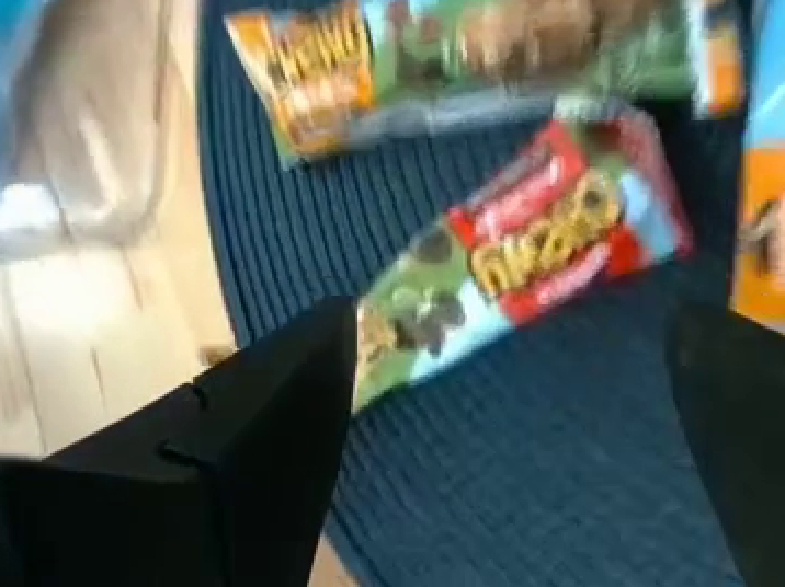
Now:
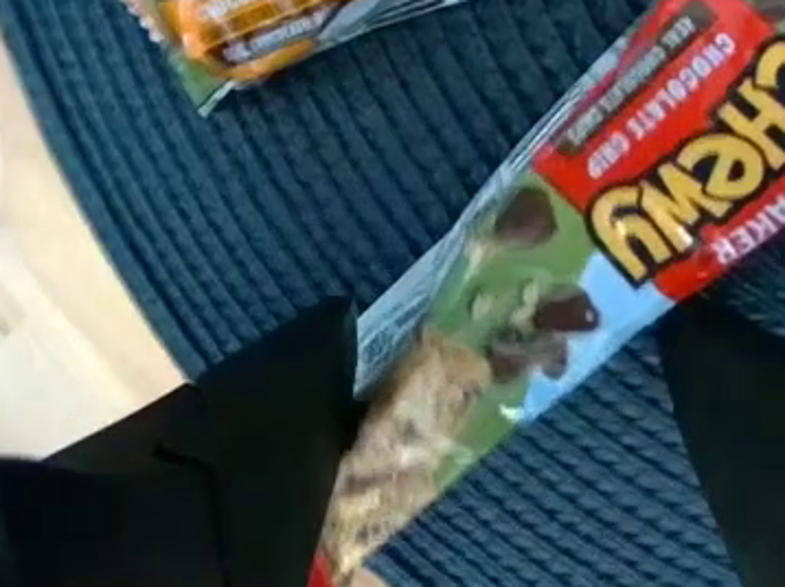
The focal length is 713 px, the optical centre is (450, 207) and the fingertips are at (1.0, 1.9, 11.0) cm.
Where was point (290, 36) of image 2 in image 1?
[338, 131]
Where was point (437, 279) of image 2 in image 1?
[385, 286]
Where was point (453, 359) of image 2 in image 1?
[375, 325]
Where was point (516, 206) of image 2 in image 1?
[430, 241]
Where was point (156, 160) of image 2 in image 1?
[257, 196]
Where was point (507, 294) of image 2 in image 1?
[414, 292]
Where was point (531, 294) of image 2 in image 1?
[428, 296]
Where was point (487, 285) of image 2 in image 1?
[404, 284]
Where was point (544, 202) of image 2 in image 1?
[448, 242]
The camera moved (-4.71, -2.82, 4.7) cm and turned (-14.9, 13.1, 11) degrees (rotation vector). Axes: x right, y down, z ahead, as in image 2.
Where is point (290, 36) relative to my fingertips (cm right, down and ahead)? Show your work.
Same point in image 1: (338, 131)
Lens distortion: small
Without the rotation = (338, 131) rotated by (14.9, -13.1, -11) degrees = (114, -35)
Parallax in x = 114 − 290 = -176 px
Pixels from centre = 114 − 450 = -336 px
Depth = (focal length × move right − pixels from centre × move ahead) ÷ parallax = (713 × (-4.71) − (-336) × 4.7) ÷ (-176) = (-3358.23 − (-1579.2)) ÷ (-176) = -1779.03 ÷ (-176) = 10.1 cm
Right of the camera = (x − centre x) × depth ÷ focal length = (290 − 450) × 10.1 ÷ 713 = -2.3 cm
Down from the camera = (y − centre y) × depth ÷ focal length = (36 − 207) × 10.1 ÷ 713 = -2.4 cm
Offset = (right, down, depth) − fingertips = (-2.3, -2.4, 10.1) − (1.0, 1.9, 11.0) = (-3.3, -4.3, -0.9) cm
Is that point where the fingertips would close? no
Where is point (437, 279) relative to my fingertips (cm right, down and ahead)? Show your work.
Same point in image 1: (385, 286)
Lens distortion: small
Without the rotation = (385, 286) rotated by (14.9, -13.1, -11) degrees = (213, 127)
Parallax in x = 213 − 437 = -224 px
Pixels from centre = 213 − 450 = -237 px
Depth = (focal length × move right − pixels from centre × move ahead) ÷ parallax = (713 × (-4.71) − (-237) × 4.7) ÷ (-224) = (-3358.23 − (-1113.9)) ÷ (-224) = -2244.33 ÷ (-224) = 10.0 cm
Right of the camera = (x − centre x) × depth ÷ focal length = (437 − 450) × 10.0 ÷ 713 = -0.2 cm
Down from the camera = (y − centre y) × depth ÷ focal length = (279 − 207) × 10.0 ÷ 713 = 1.0 cm
Offset = (right, down, depth) − fingertips = (-0.2, 1.0, 10.0) − (1.0, 1.9, 11.0) = (-1.2, -0.9, -1.0) cm
Is that point where the fingertips would close? maybe
